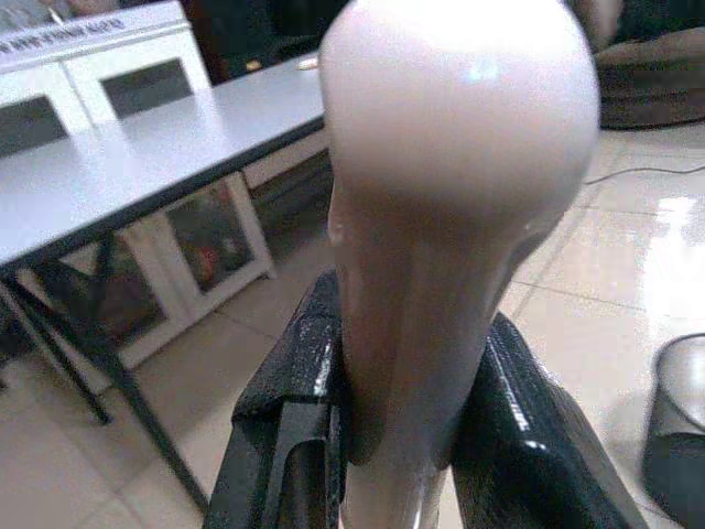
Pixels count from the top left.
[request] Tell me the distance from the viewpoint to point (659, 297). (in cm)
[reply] 109.8 cm, roughly.
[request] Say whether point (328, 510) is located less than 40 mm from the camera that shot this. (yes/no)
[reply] No
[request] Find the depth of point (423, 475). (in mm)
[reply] Maybe 73 mm.
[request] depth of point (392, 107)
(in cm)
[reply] Estimated at 6.1 cm.
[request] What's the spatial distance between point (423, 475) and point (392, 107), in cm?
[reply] Around 5.8 cm.
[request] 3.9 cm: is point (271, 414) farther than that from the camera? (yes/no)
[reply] Yes
